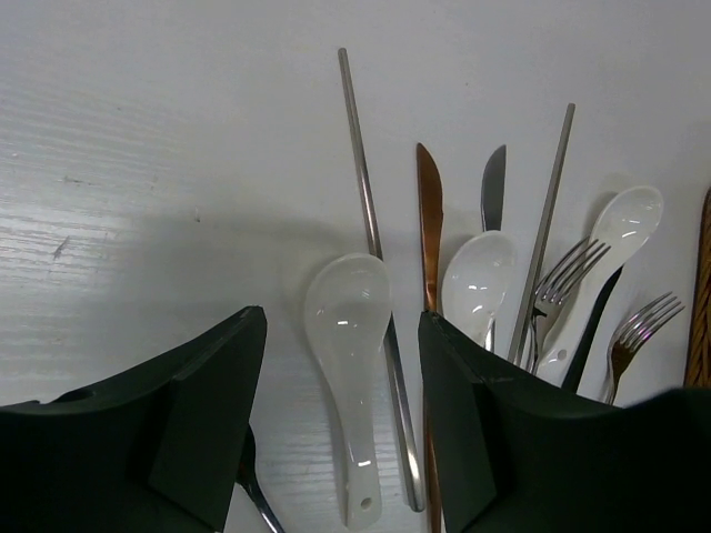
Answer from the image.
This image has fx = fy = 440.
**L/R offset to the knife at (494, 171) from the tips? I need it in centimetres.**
8.4 centimetres right

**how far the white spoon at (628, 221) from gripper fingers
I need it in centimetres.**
~22.4 centimetres

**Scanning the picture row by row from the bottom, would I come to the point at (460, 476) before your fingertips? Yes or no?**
Yes

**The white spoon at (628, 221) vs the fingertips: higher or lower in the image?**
Higher

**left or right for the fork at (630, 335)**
Right

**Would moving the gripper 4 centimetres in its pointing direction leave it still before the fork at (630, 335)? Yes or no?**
Yes

